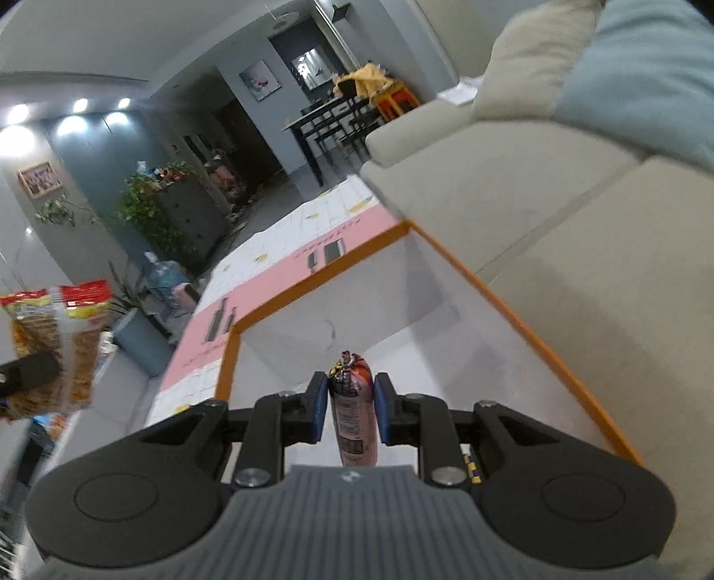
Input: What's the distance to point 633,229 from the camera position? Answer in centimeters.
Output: About 26 cm.
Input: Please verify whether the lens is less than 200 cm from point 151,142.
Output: Nope.
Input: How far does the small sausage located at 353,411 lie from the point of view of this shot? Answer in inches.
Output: Its depth is about 5 in.
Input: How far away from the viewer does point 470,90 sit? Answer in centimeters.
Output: 99 cm from the camera.
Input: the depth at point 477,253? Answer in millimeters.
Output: Depth: 413 mm.
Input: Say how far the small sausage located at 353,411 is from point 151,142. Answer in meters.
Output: The distance is about 4.63 m.
